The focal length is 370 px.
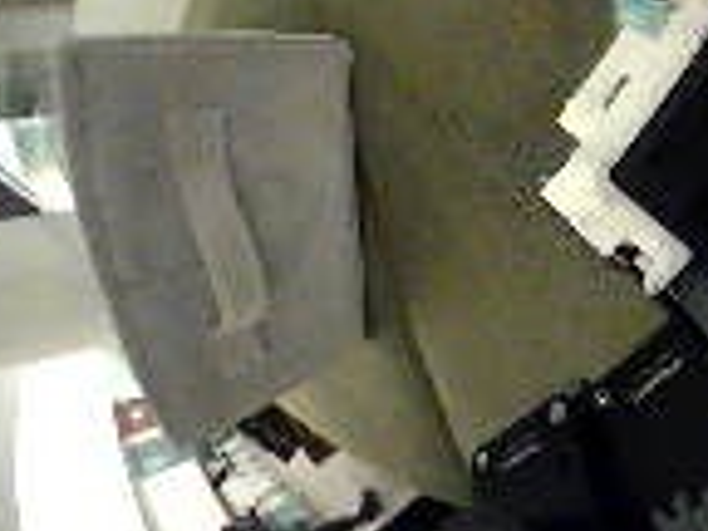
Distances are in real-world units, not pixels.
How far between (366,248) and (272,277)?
72 mm

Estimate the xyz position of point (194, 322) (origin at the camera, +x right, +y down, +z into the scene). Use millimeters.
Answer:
(-89, 35, 215)

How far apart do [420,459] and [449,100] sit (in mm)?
317

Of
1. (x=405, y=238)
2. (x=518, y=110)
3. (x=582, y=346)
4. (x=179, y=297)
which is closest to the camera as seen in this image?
(x=518, y=110)

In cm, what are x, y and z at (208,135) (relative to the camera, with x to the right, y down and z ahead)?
(-7.5, -6.0, 18.1)

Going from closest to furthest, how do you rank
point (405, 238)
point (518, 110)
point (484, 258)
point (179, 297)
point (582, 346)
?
1. point (518, 110)
2. point (582, 346)
3. point (484, 258)
4. point (179, 297)
5. point (405, 238)

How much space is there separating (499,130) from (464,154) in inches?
1.02

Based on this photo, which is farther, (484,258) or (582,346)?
(484,258)

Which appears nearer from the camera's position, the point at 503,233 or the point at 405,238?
the point at 503,233

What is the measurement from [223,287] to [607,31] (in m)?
0.197

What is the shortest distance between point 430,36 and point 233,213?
132 mm

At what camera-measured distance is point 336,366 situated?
1.303 ft

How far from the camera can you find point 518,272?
172 mm

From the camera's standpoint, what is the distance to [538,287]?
16.5 cm

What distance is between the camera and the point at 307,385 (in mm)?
507

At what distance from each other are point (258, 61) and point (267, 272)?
0.120 m

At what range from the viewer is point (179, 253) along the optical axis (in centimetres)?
19.8

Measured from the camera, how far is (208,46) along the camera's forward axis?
0.161m

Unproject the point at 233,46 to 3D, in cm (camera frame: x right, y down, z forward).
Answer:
(-6.7, -10.3, 16.9)

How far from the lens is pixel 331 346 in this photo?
28.6 centimetres

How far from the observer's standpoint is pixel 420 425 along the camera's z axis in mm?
313

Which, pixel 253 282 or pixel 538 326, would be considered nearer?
pixel 538 326

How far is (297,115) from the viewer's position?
0.207 meters
